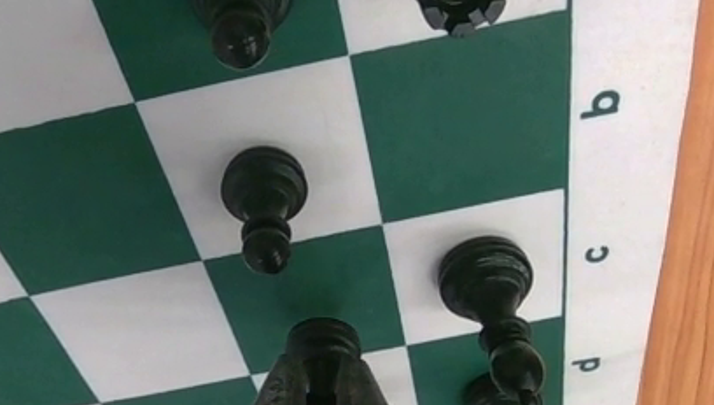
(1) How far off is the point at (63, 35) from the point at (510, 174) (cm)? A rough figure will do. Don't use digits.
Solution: Eight centimetres
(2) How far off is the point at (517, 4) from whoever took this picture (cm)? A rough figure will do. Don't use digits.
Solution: Thirteen centimetres
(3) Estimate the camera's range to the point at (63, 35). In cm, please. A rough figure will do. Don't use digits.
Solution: Twelve centimetres
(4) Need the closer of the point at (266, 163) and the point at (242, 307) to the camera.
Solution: The point at (266, 163)
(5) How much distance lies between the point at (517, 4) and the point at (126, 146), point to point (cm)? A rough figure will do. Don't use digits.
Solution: Seven centimetres
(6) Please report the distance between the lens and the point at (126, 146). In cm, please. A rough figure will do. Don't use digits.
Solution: Thirteen centimetres
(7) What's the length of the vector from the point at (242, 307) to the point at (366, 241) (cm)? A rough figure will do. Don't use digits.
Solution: Three centimetres
